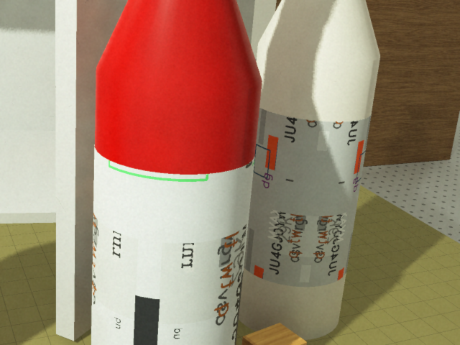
Question: Checking: how far is the surface at (70,341) from my camera right now?
Answer: Looks like 41.8 centimeters.

Question: Which of the two, the surface at (139,314) or the surface at (118,13), is further from the camera?
Answer: The surface at (118,13) is further away.

Question: Along the viewing direction, how far away is the surface at (236,261)?
Answer: The depth is 31.8 centimeters.

Question: How far is the surface at (204,29) from me, looking through this camera?
Answer: Roughly 27.5 centimeters.

Question: How far is the surface at (188,329) from where the picture was taken?
Answer: The camera is 31.0 centimeters from the surface at (188,329).

Question: Checking: how far is the surface at (132,261) from my camera right now?
Answer: That's 29.9 centimeters.

